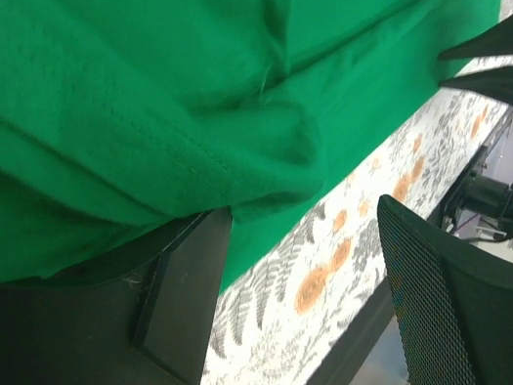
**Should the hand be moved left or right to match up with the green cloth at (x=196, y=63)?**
For the green cloth at (x=196, y=63), it's left.

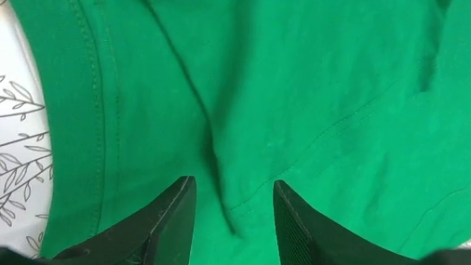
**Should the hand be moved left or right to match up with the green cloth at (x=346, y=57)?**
For the green cloth at (x=346, y=57), it's right.

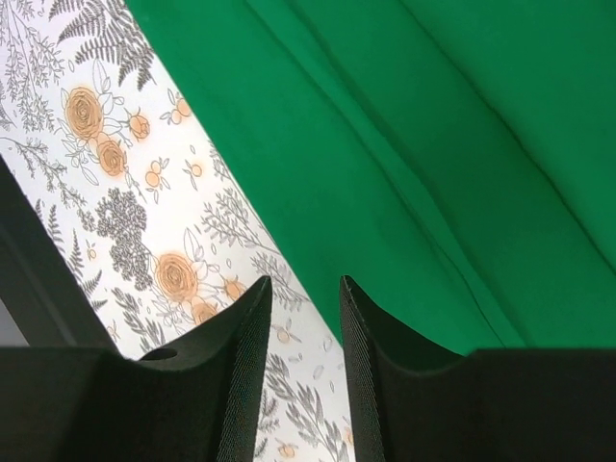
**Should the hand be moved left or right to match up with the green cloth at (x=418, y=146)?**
For the green cloth at (x=418, y=146), it's right.

